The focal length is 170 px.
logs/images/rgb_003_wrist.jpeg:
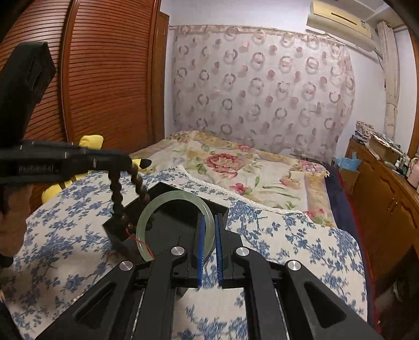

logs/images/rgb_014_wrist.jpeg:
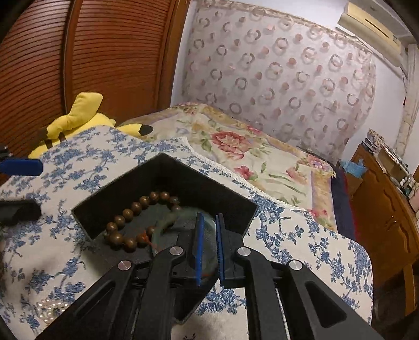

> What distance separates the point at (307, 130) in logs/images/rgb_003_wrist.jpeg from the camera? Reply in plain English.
Estimated at 1679 mm.
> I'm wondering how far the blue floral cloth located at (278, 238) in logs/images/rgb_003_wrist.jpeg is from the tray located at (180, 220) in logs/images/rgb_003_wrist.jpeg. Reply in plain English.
That's roughly 167 mm.
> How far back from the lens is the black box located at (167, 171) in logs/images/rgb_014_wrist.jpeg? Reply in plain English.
196 mm.
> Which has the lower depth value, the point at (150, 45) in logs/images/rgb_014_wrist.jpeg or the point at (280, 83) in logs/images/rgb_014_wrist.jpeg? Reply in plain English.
The point at (150, 45) in logs/images/rgb_014_wrist.jpeg, I think.
